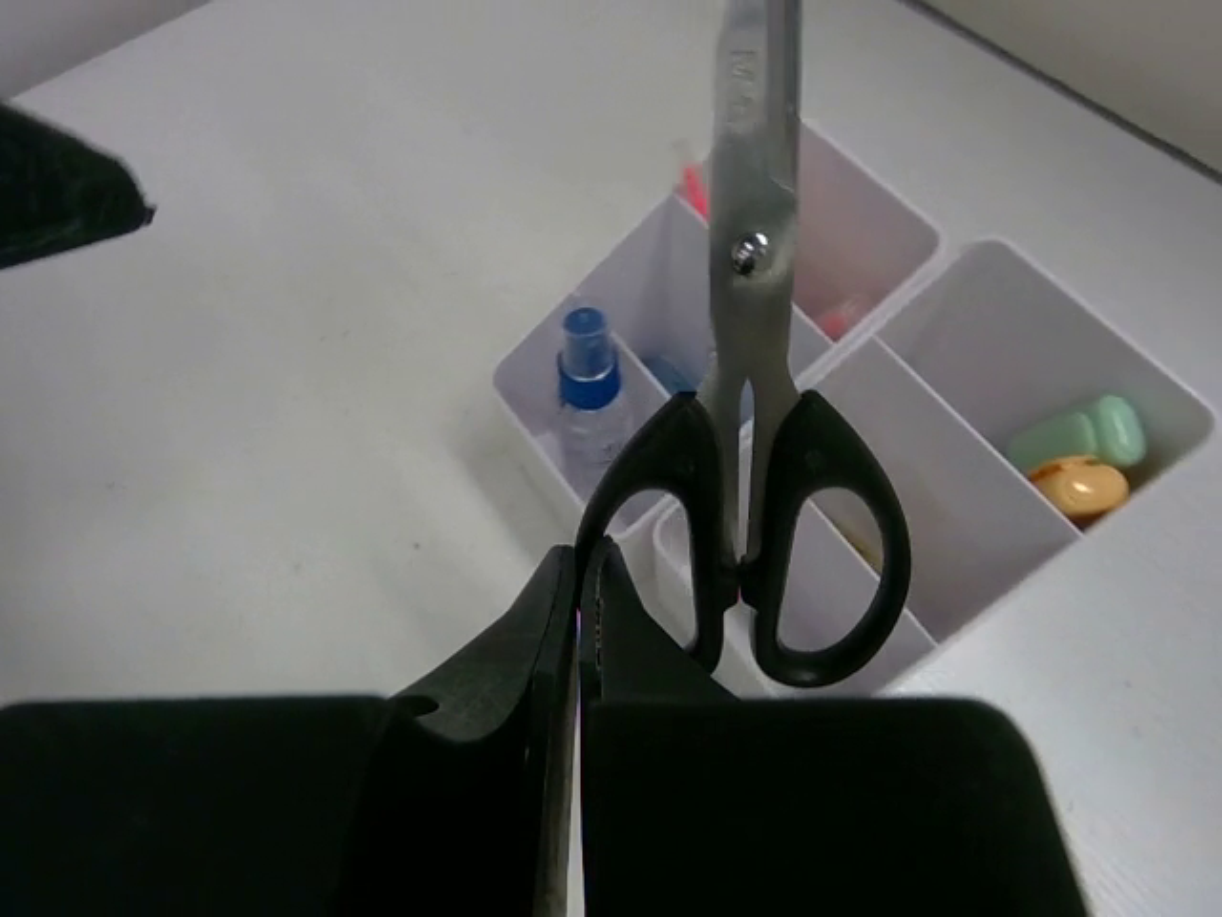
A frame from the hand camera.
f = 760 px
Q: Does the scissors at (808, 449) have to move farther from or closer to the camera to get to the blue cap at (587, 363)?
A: farther
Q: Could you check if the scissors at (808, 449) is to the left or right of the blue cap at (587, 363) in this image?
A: right
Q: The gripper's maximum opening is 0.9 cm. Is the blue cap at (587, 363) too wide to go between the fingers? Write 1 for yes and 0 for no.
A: 1
